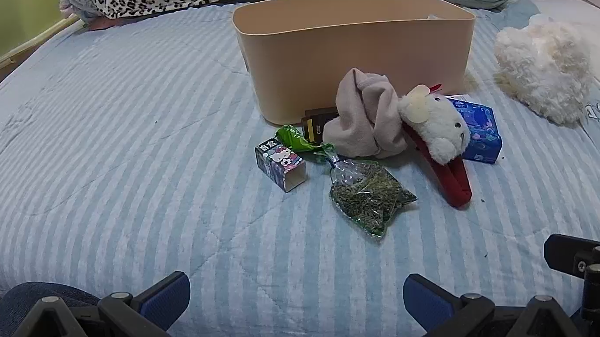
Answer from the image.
Q: I want a half-size crop that excludes the fluffy white plush. Which half do I discard, right or left?
A: Right
Q: If you slide a card upward over the picture from the bottom, which of the dark packet @ [317, 122] or the fluffy white plush disappears sooner?
A: The dark packet
Q: Which thirds line could the fluffy white plush reach without crossing the centre of the frame: left or right?
A: Right
